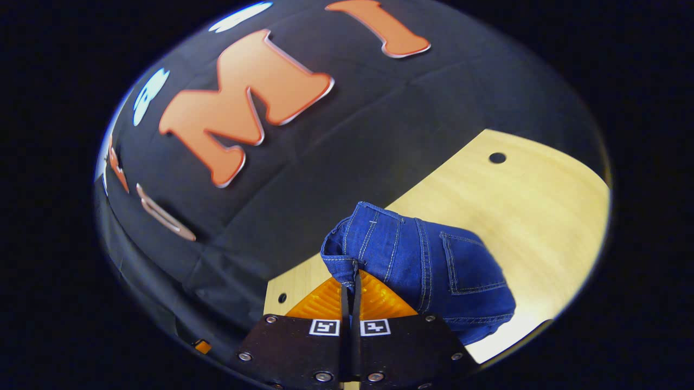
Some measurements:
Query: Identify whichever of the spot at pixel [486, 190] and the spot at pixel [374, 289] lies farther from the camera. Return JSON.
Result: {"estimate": "spot at pixel [486, 190]"}
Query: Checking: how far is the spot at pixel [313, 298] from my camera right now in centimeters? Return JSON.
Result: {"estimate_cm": 8.4}
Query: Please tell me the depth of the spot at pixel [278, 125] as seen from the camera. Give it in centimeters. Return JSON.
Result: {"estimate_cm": 28.7}
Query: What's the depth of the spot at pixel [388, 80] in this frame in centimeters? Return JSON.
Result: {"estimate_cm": 25.8}
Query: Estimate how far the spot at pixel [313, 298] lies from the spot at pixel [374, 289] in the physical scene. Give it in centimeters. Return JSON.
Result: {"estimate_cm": 3.8}
